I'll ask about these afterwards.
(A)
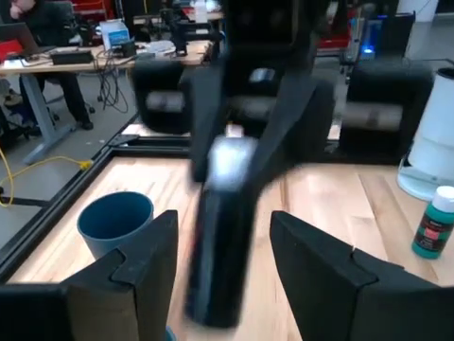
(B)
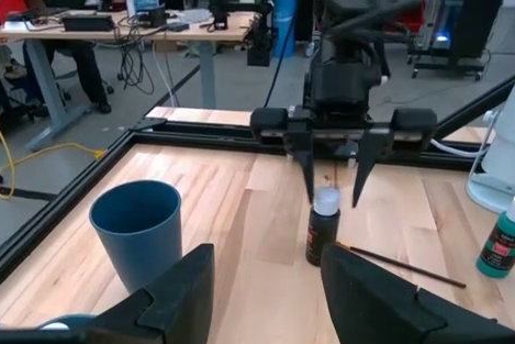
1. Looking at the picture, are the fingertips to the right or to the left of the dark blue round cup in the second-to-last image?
right
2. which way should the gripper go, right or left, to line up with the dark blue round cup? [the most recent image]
left
